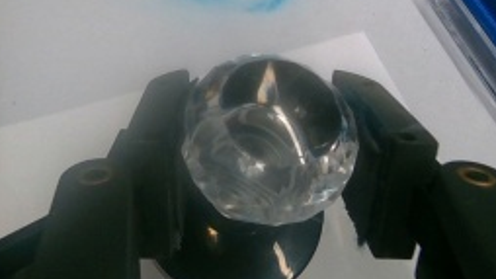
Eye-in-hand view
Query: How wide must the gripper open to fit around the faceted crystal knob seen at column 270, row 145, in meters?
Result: 0.04 metres
